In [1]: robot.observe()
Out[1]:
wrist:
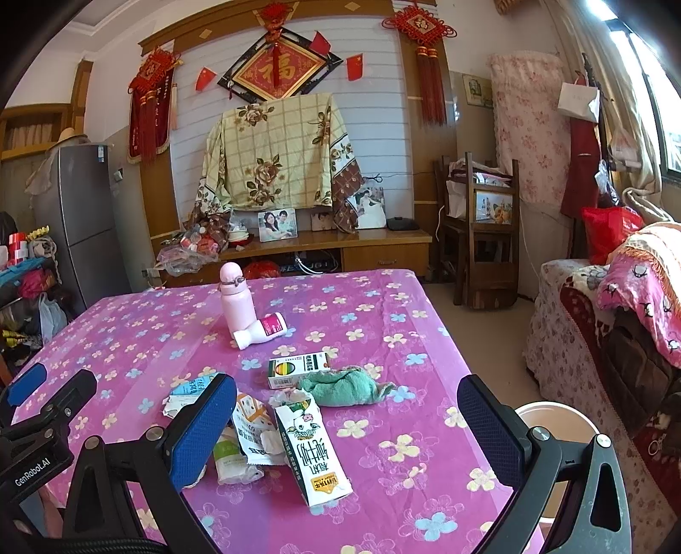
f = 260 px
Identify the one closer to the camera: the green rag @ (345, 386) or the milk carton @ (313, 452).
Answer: The milk carton.
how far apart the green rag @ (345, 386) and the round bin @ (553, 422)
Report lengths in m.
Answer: 0.453 metres.
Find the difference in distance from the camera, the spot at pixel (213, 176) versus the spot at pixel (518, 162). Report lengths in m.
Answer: 0.271 metres.
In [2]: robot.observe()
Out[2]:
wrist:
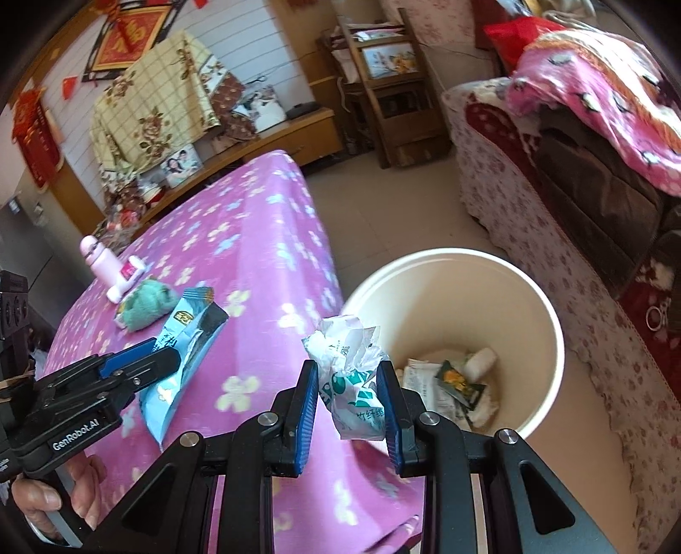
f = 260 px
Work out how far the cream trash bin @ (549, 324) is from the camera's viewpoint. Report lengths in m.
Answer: 0.221 metres.
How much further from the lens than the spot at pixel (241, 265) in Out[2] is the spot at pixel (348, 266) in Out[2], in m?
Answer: 0.596 metres.
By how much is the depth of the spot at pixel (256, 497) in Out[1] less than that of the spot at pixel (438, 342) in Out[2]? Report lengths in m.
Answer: 0.238 metres.
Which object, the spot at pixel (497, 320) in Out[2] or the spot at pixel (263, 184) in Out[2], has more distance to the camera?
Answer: The spot at pixel (263, 184) in Out[2].
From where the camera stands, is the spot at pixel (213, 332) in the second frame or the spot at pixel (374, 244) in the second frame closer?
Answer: The spot at pixel (213, 332) in the second frame.
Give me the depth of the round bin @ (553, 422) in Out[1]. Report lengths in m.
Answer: 0.369 metres.
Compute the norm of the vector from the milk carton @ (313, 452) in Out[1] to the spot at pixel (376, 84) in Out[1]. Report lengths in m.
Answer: 1.968 metres.
